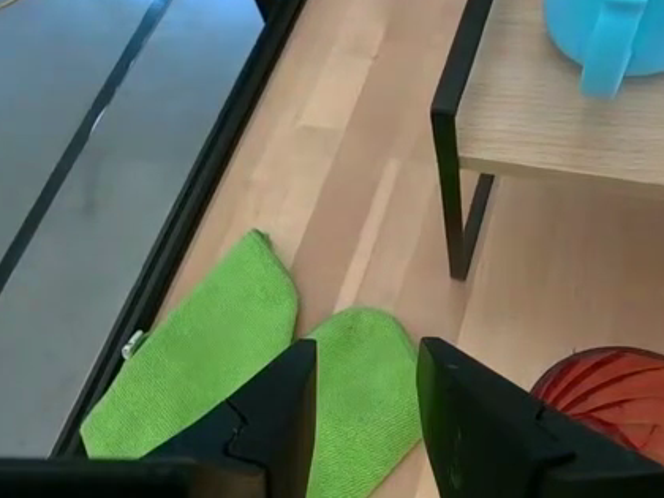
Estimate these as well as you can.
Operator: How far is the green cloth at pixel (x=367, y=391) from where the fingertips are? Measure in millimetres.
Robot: About 249 millimeters from the green cloth at pixel (x=367, y=391).
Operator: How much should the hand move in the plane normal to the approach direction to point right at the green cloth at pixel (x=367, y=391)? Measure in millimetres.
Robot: The alignment correction needed for the green cloth at pixel (x=367, y=391) in the gripper's own frame is 19 millimeters to the right and 140 millimeters down.
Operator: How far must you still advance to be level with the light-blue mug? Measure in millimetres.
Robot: 101 millimeters.
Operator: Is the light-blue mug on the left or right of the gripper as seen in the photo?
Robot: Right, judging by the image.
